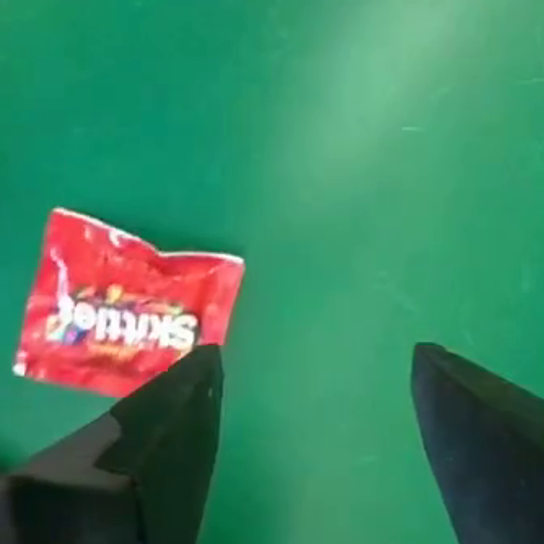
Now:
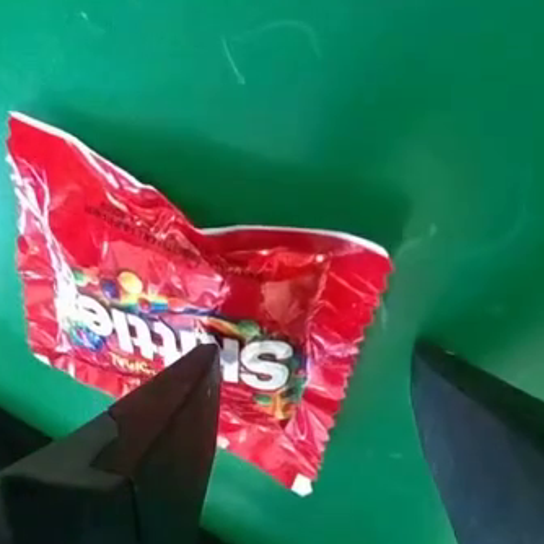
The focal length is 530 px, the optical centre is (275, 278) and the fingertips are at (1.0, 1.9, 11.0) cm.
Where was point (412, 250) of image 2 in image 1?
[250, 263]
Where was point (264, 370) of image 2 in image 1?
[182, 335]
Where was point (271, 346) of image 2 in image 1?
[187, 319]
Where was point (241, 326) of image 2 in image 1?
[174, 308]
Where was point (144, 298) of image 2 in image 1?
[119, 299]
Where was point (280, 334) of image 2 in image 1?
[192, 311]
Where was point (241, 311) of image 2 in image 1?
[175, 299]
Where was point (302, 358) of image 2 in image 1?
[200, 325]
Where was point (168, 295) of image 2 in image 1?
[137, 293]
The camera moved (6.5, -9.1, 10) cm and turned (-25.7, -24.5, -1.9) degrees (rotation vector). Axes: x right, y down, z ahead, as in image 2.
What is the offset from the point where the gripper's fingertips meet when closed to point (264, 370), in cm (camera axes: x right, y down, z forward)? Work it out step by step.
In image 1: (182, 335)
Lens distortion: small
With the camera's turn undone = (182, 335) rotated by (25.7, 24.5, 1.9) degrees = (420, 85)
Disparity in y = 85 - 370 = -285 px
Pixels from centre = 85 - 278 = -193 px
Depth = (focal length * move down - pixels from centre * move ahead) / disparity = (530 * (-9.1) - (-193) * 10) / (-285) = (-4823 - (-1930)) / (-285) = -2893 / (-285) = 10.2 cm
Right of the camera = (x - centre x) * depth / focal length = (264 - 275) * 10.2 / 530 = -0.2 cm
Down from the camera = (y - centre y) * depth / focal length = (370 - 278) * 10.2 / 530 = 1.8 cm
From the fingertips = (right, down, depth) - fingertips = (-0.2, 1.8, 10.2) - (1.0, 1.9, 11.0) = (-1.2, -0.1, -0.8) cm
Between the fingers? yes
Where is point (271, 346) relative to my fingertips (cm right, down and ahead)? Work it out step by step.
In image 1: (187, 319)
Lens distortion: small
With the camera's turn undone = (187, 319) rotated by (25.7, 24.5, 1.9) degrees = (427, 66)
Disparity in y = 66 - 346 = -280 px
Pixels from centre = 66 - 278 = -212 px
Depth = (focal length * move down - pixels from centre * move ahead) / disparity = (530 * (-9.1) - (-212) * 10) / (-280) = (-4823 - (-2120)) / (-280) = -2703 / (-280) = 9.7 cm
Right of the camera = (x - centre x) * depth / focal length = (271 - 275) * 9.7 / 530 = -0.1 cm
Down from the camera = (y - centre y) * depth / focal length = (346 - 278) * 9.7 / 530 = 1.2 cm
From the fingertips = (right, down, depth) - fingertips = (-0.1, 1.2, 9.7) - (1.0, 1.9, 11.0) = (-1.1, -0.7, -1.3) cm
Between the fingers? maybe
